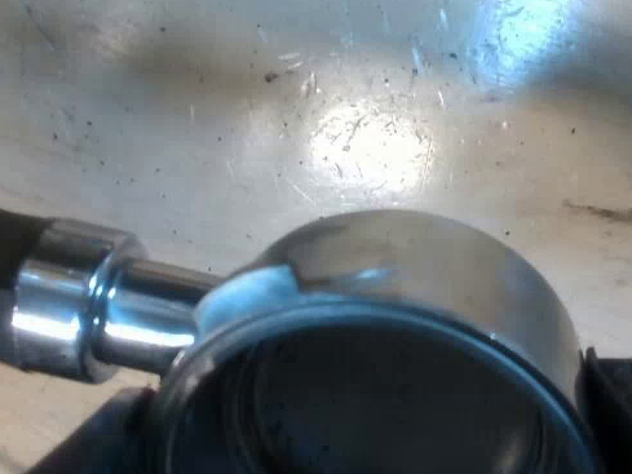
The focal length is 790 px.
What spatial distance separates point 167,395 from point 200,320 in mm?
10

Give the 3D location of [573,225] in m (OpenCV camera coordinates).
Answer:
(0.079, -0.004, 0.240)

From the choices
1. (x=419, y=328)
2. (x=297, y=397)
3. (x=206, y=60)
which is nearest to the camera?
(x=419, y=328)

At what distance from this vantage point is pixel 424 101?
0.25 meters

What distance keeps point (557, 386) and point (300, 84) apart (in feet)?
0.60

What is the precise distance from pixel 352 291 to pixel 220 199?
0.657 ft

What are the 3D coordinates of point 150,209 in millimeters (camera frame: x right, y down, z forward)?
(-61, -10, 297)

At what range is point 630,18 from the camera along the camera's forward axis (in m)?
0.22

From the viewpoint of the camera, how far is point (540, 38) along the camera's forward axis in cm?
22.9

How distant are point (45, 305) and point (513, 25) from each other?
6.38 inches

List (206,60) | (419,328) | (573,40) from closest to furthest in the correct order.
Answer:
1. (419,328)
2. (573,40)
3. (206,60)

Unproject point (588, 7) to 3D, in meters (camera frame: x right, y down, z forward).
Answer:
(0.076, -0.064, 0.222)

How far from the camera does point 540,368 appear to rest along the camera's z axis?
3.67 inches

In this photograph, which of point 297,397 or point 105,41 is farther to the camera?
point 105,41

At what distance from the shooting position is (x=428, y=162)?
0.25m

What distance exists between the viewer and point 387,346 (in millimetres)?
117

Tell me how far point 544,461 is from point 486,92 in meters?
0.15

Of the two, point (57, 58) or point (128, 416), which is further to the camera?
point (57, 58)

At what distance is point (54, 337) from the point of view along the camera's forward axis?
0.12 metres

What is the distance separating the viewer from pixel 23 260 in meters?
0.13

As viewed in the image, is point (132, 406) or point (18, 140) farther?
point (18, 140)

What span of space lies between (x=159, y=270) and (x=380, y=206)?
0.460ft

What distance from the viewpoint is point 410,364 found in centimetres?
11.8
